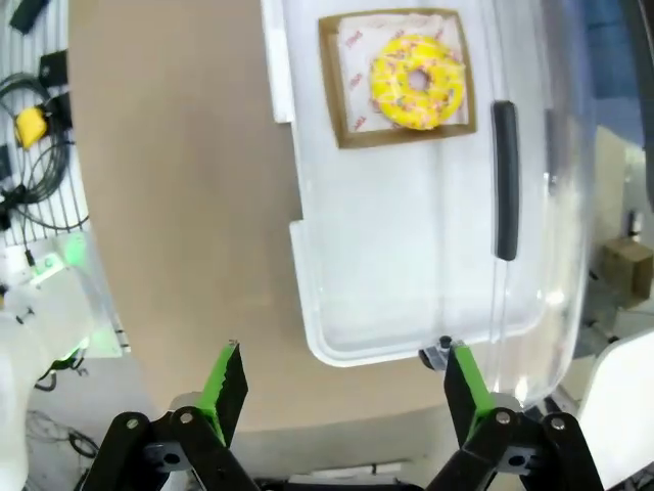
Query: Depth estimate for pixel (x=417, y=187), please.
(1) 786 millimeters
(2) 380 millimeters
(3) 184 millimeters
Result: 2
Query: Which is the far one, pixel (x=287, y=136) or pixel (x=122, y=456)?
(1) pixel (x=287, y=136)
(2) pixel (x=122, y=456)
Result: 1
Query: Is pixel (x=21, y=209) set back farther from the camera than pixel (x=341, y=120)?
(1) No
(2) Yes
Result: 2
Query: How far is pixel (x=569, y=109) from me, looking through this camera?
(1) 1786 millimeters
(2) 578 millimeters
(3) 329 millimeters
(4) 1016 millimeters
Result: 3
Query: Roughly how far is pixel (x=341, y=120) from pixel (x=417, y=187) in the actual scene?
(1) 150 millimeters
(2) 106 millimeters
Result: 2
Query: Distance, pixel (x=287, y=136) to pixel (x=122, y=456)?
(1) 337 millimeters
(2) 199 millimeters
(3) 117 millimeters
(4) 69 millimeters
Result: 1
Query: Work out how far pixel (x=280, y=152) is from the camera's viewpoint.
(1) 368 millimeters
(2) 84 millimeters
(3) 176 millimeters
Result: 1
